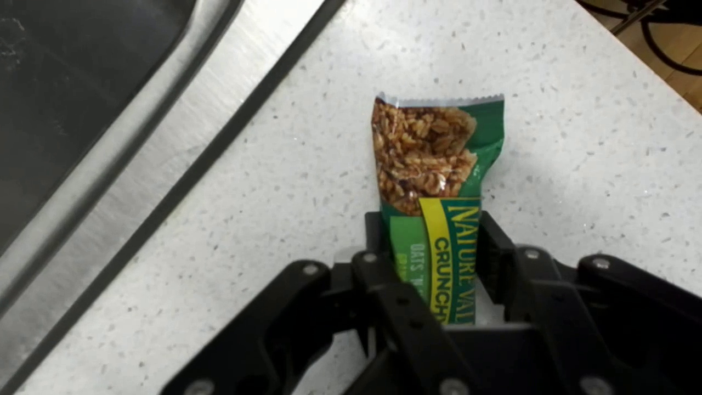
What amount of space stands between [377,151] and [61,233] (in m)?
0.156

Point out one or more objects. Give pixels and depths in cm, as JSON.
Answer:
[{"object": "packet", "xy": [428, 159], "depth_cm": 15.8}]

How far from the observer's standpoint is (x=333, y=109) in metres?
0.180

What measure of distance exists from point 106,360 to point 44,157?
0.713ft

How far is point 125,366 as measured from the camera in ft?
0.637

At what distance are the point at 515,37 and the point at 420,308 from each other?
0.440 feet

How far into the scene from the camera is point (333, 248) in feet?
0.603

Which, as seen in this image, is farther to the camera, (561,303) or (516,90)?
(516,90)

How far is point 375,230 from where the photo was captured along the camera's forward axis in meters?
0.160

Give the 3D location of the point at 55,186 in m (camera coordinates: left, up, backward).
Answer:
(0.147, 0.003, -0.196)

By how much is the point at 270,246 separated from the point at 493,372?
12.5 centimetres

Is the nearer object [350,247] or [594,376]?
[594,376]

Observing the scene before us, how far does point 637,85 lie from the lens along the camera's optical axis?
0.170m

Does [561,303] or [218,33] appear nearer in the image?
[561,303]

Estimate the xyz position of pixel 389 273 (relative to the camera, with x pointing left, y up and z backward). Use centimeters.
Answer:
(-1.0, -2.3, -11.5)

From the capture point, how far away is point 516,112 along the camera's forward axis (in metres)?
0.174

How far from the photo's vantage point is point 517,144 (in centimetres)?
17.5

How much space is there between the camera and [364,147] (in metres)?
0.180
